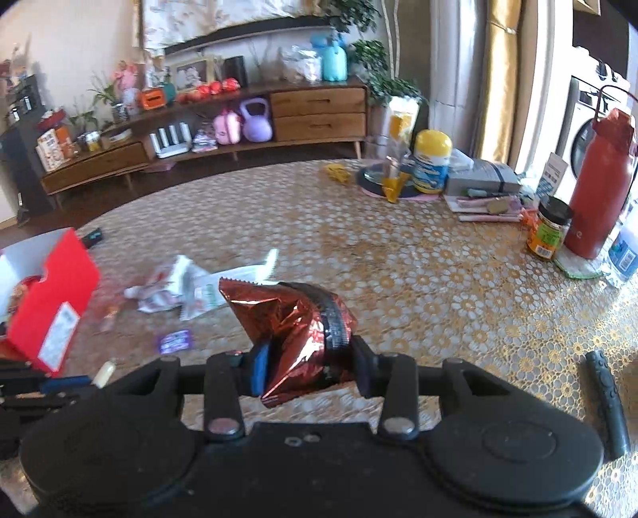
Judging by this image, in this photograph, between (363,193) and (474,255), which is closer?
(474,255)

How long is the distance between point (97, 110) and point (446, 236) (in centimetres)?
244.9

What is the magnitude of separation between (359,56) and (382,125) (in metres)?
0.428

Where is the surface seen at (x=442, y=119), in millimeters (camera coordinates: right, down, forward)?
(726, -854, 1388)

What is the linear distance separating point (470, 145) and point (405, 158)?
1295mm

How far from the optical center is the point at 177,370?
83 mm

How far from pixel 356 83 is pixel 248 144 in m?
0.703

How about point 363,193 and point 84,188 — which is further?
point 84,188

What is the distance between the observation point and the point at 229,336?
0.323 meters

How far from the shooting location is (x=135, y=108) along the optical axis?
1.525m

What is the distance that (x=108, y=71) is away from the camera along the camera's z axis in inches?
52.91

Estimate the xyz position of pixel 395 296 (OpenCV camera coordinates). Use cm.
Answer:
(9.9, 2.8, 34.5)

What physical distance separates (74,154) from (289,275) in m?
2.338

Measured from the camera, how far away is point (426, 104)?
4.849 ft

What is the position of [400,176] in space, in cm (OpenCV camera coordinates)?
(15.8, -17.1, 49.7)

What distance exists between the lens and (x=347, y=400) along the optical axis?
262 millimetres

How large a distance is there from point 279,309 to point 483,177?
49.8 centimetres

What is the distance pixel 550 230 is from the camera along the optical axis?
324 mm

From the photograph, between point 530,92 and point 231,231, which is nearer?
point 231,231

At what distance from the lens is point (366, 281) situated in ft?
1.199

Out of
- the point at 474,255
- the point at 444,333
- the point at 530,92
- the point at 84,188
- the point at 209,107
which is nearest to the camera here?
the point at 444,333

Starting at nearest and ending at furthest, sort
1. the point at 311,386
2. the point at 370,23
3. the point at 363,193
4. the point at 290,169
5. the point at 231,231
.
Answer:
the point at 311,386, the point at 231,231, the point at 363,193, the point at 290,169, the point at 370,23

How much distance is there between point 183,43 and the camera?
1.285 m
